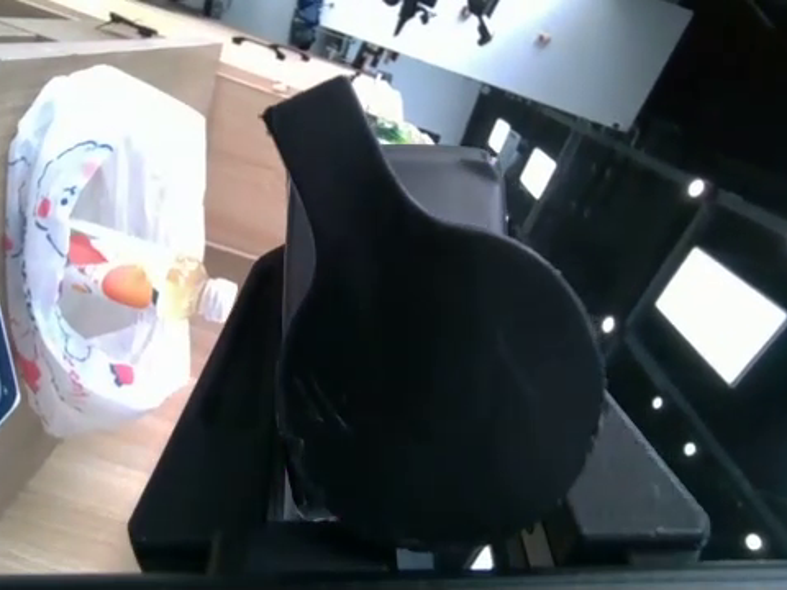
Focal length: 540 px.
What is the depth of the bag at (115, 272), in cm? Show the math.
True size ~ 31.5 cm
Edges: (78, 73), (142, 413)
Size in pixels = sqrt((142 - 78)**2 + (413 - 73)**2) = 346 px
Distance from the camera = focal length * true size / size in pixels = 540 * 31.5 / 346 = 49.2 cm
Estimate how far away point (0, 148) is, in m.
0.383
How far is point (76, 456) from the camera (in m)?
0.676
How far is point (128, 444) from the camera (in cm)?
72.1
